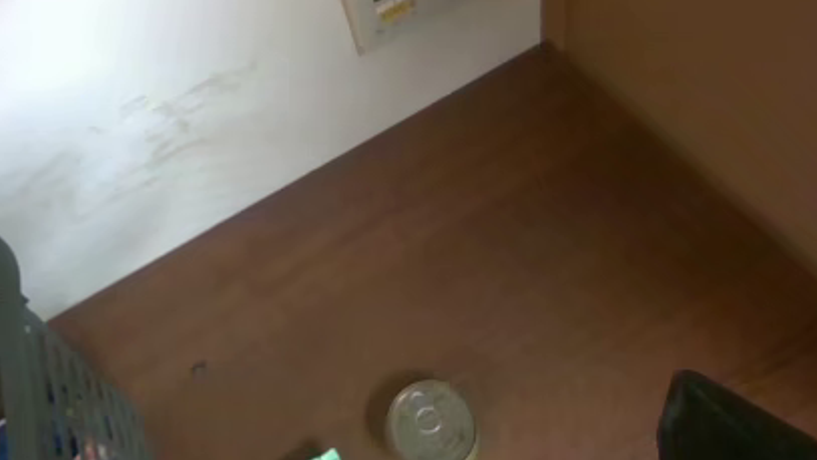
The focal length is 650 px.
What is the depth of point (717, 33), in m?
0.522
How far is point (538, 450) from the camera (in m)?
0.534
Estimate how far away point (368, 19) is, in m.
0.617
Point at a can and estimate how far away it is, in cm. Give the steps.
Position in the image: (432, 440)
Opposite edges: (405, 459), (463, 400)
Span in the image = sqrt((463 - 405)^2 + (459 - 400)^2) = 83 px
Actual span ≈ 6.7 cm
Depth = focal length * actual span / span in the image = 650 * 6.7 / 83 = 52.5 cm
